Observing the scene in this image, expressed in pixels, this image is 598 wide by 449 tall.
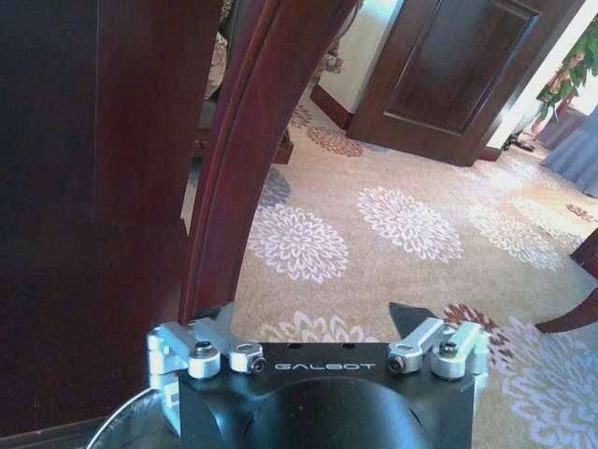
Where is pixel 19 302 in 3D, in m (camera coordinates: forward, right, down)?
(0.598, -0.455, 0.125)

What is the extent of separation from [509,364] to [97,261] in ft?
3.389

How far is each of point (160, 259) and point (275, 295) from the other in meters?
0.279

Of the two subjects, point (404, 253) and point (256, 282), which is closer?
point (256, 282)

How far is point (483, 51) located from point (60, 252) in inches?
77.07

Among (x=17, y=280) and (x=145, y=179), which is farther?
(x=145, y=179)

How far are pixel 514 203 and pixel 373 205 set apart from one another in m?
1.055

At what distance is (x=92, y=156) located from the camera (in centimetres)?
69.7

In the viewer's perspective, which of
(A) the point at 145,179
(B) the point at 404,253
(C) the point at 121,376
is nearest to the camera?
(C) the point at 121,376

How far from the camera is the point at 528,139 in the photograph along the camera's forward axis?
345.8cm

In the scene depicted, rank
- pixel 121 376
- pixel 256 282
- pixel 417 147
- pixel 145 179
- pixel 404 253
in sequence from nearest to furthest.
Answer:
1. pixel 121 376
2. pixel 145 179
3. pixel 256 282
4. pixel 404 253
5. pixel 417 147

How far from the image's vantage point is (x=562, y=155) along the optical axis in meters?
2.901

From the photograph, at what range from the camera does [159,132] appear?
0.694 meters

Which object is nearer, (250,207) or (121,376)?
(250,207)

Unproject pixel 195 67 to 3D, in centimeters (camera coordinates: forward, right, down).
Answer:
(63.9, -17.4, -28.0)

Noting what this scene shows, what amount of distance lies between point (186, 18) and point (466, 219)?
1396 mm

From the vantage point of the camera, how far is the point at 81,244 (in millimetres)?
720

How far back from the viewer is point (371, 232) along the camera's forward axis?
124.5 cm

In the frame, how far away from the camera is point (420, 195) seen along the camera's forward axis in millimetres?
1625

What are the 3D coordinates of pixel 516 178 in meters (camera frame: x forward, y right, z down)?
(2.360, 1.440, -0.317)

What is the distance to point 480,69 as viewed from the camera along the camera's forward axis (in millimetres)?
1819

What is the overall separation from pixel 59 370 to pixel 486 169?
94.46 inches

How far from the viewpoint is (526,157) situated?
9.548ft
